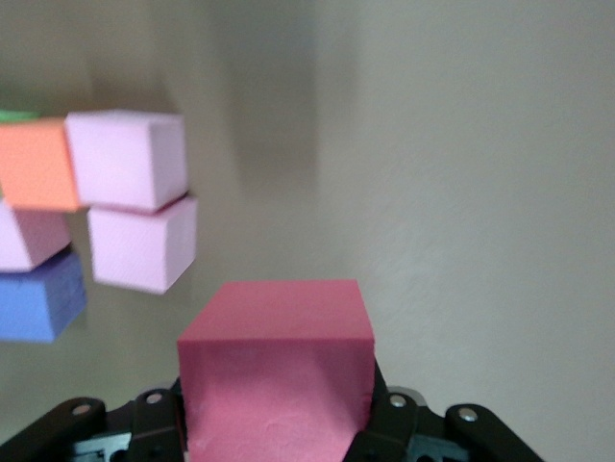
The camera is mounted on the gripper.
* **more distant: the surface at column 362, row 324 or the surface at column 572, row 259:** surface at column 572, row 259
* **which farther the surface at column 82, row 51 or the surface at column 255, row 288:** surface at column 82, row 51
* **lens-to-surface at column 38, row 88 distance (m):** 0.308
* **measured distance the surface at column 362, row 324 to the surface at column 367, row 384 (m):** 0.018
* **straight-line distance the surface at column 38, row 88 to the surface at column 82, row 51 (m):** 0.052
* **farther target (the surface at column 367, row 384, the surface at column 110, row 180):** surface at column 110, row 180
